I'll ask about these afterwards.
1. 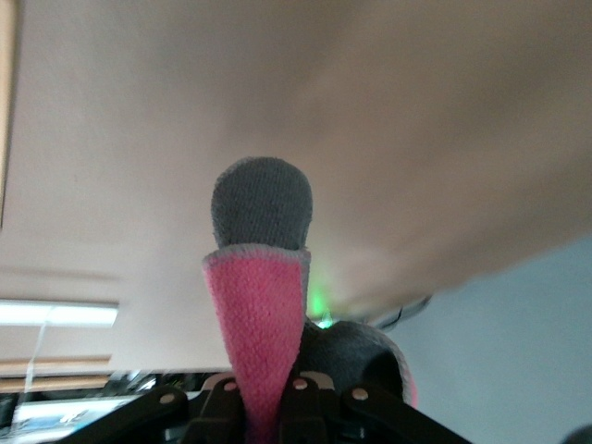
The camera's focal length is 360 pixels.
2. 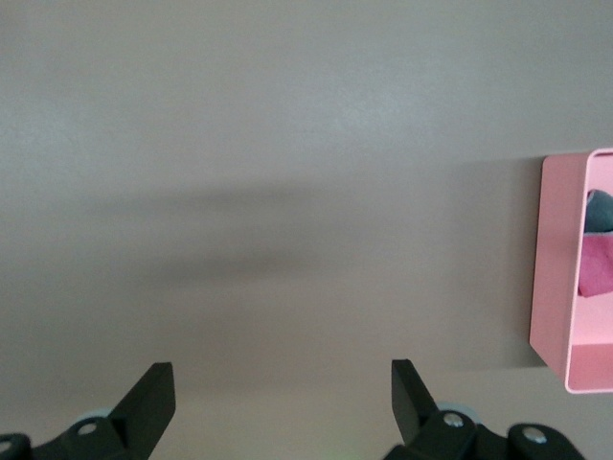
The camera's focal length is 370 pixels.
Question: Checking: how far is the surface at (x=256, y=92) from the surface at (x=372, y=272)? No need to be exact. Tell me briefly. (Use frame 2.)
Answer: Looks like 31 centimeters.

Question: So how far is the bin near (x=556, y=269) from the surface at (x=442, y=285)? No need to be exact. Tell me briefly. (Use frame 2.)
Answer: Roughly 15 centimeters.

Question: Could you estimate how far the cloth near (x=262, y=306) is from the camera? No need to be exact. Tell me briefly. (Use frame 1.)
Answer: Looks like 11 centimeters.

